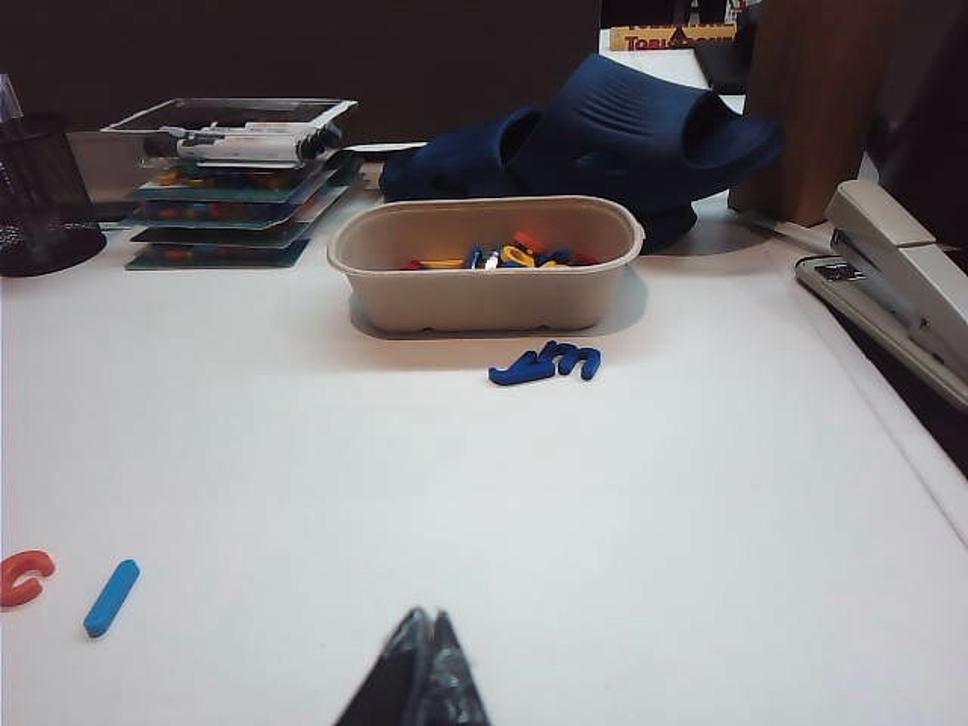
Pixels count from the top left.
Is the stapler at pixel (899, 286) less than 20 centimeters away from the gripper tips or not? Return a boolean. false
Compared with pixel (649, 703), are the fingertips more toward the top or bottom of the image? top
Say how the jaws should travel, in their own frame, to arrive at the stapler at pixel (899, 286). 22.4 centimeters right; 8.0 centimeters down; 28.4 centimeters forward
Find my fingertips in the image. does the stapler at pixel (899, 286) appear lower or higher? higher
